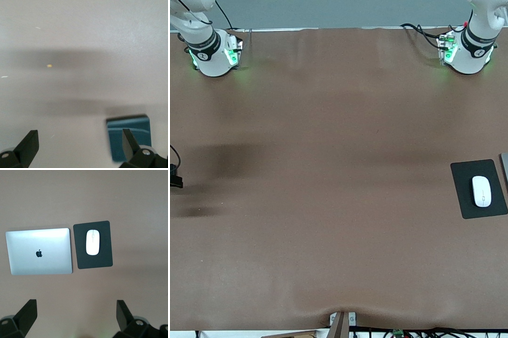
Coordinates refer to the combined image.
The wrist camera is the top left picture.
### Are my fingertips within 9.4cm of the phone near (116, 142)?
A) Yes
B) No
B)

